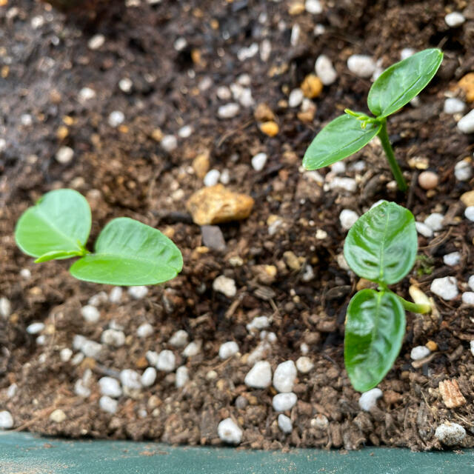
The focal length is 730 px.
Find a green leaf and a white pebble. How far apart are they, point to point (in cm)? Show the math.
Green leaf: pixel (129, 255), depth ≈ 14.4 cm
White pebble: pixel (284, 376), depth ≈ 15.1 cm
Difference in the image plane ≈ 4.0 cm
Depth difference = 15.1 − 14.4 = 0.7 cm
Straight-line distance = √(difference in the image plane² + depth difference²) = √(4.0² + 0.7²) = 4.1 cm
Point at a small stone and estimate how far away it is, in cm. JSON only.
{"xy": [218, 205], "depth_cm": 16.8}
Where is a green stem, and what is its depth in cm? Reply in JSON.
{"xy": [392, 157], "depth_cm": 14.6}
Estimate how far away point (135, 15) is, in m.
0.206
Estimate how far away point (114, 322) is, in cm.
17.1
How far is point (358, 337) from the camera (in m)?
0.123
